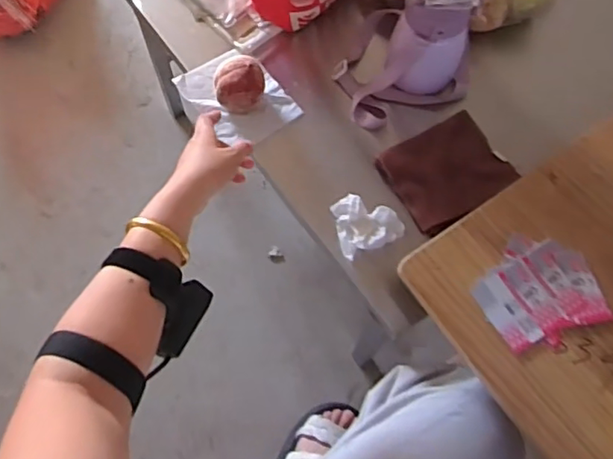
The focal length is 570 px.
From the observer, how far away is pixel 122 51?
1.382 m

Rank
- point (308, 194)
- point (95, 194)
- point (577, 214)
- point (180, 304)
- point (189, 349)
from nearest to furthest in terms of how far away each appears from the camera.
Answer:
point (180, 304)
point (577, 214)
point (308, 194)
point (189, 349)
point (95, 194)

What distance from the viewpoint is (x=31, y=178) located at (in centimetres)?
132.1

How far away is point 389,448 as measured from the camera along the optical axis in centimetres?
64.4

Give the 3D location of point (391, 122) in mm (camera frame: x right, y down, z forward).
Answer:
(132, -173, 902)

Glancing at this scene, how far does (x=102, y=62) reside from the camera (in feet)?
4.503

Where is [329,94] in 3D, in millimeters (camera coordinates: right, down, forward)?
(34, -209, 857)

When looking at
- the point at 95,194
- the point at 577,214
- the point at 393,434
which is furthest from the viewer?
the point at 95,194

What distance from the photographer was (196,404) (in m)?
1.139

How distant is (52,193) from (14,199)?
87 millimetres

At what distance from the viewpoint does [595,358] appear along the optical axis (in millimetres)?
682

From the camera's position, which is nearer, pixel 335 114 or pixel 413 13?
pixel 413 13

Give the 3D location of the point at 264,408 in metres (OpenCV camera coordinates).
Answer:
(-0.088, 0.339, 1.167)

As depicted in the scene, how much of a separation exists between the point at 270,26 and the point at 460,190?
0.397 metres

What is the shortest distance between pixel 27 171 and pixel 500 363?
3.698 feet

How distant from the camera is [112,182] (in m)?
1.381

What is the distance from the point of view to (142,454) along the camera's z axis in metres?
1.086

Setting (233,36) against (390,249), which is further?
(233,36)

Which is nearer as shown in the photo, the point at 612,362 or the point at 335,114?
the point at 612,362

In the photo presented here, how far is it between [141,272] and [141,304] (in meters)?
0.030

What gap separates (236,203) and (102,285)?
819 mm

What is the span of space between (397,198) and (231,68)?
0.296 meters

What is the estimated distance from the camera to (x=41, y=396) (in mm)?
390
